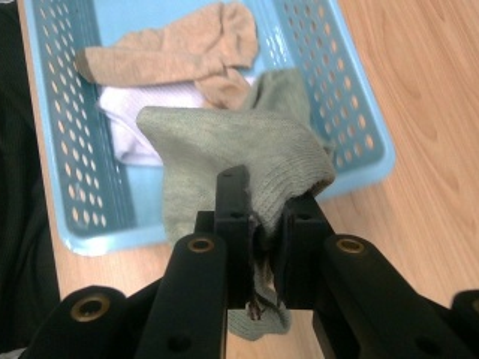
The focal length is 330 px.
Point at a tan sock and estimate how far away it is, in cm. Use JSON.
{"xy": [205, 44], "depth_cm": 29.6}
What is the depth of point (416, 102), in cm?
30.7
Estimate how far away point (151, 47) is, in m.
0.288
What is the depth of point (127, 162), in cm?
27.3
